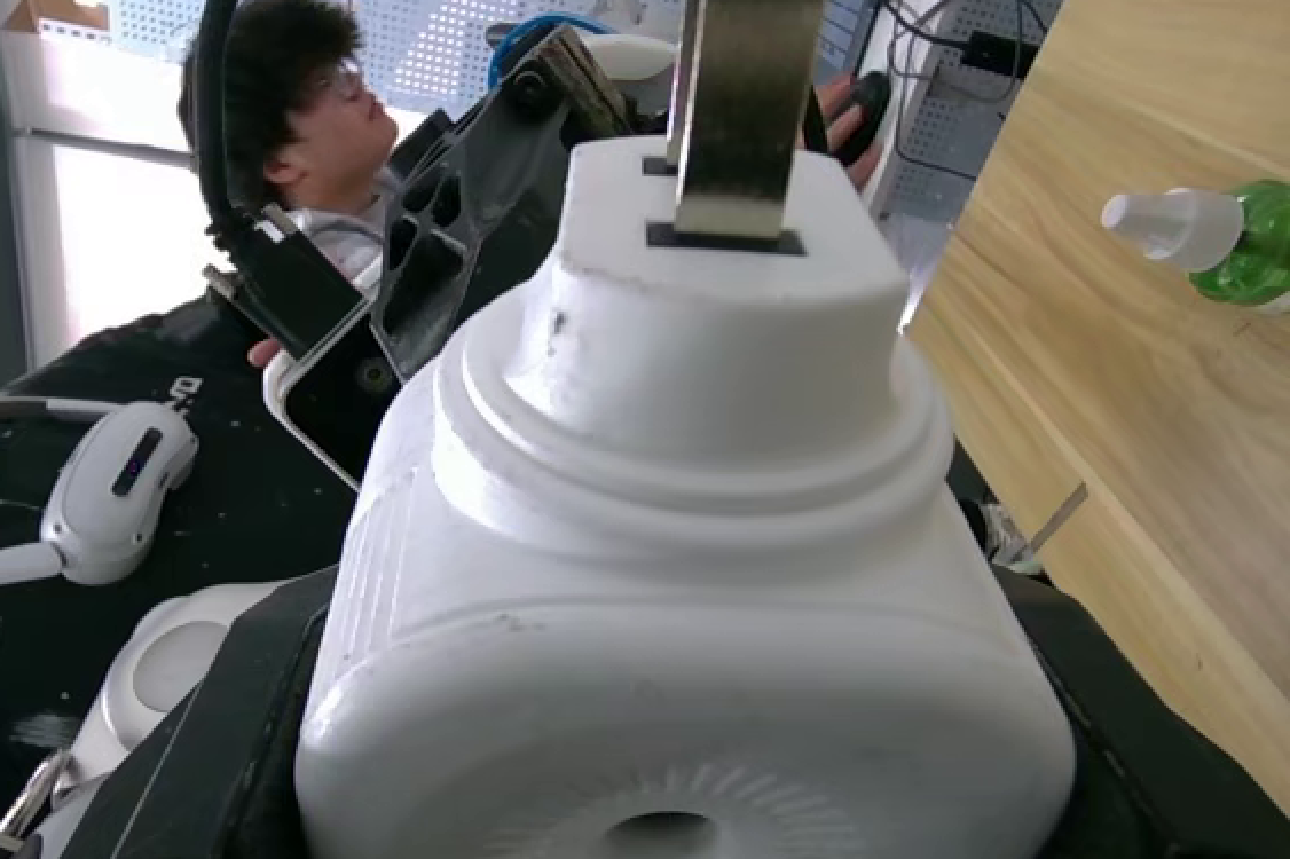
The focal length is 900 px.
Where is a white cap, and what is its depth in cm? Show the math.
Location: (1190, 230)
Opposite edges: (1104, 219), (1238, 236)
Span in pixels = sqrt((1238 - 1104)**2 + (236 - 219)**2) = 135 px
Physical span ~ 4.8 cm
Depth = focal length * physical span / span in pixels = 900 * 4.8 / 135 = 32.0 cm
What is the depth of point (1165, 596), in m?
0.383
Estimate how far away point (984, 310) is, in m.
0.564
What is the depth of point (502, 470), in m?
0.062
